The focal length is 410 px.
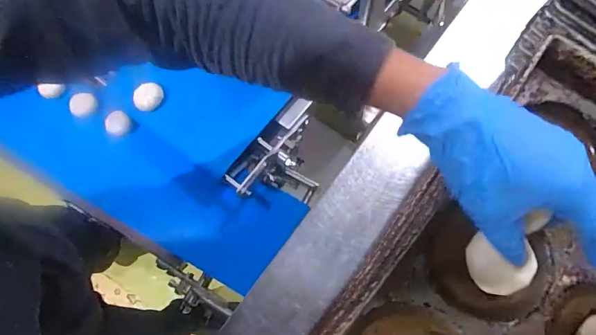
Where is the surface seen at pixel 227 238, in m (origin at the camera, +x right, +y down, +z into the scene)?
(-0.129, 0.130, 0.757)

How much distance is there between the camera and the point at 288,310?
56.5 centimetres

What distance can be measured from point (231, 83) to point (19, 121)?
445 mm

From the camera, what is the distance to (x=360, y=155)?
0.64m

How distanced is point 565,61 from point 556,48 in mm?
18

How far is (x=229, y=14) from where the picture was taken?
28.5 cm

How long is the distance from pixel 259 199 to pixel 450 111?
1.841 ft

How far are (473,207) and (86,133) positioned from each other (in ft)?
2.64

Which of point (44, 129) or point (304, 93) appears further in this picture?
point (44, 129)

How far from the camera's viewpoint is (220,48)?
1.003 feet

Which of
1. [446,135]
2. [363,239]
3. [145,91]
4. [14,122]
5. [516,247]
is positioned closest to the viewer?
[446,135]

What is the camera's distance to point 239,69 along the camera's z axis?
0.32 metres

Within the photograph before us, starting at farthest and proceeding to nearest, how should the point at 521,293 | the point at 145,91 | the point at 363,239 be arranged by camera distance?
1. the point at 145,91
2. the point at 363,239
3. the point at 521,293

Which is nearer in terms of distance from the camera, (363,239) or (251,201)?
(363,239)

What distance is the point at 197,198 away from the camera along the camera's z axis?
0.79 meters

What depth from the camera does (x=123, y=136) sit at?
0.84m

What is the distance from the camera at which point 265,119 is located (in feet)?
2.60

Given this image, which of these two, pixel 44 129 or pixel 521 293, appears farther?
pixel 44 129

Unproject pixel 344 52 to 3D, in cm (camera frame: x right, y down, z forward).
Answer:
(3.0, -7.4, 26.4)

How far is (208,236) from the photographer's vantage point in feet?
2.50

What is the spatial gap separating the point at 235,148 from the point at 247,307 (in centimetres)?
32.3

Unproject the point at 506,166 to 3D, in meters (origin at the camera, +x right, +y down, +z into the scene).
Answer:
(0.127, -0.001, 0.251)

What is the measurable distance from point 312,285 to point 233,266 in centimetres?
21.0
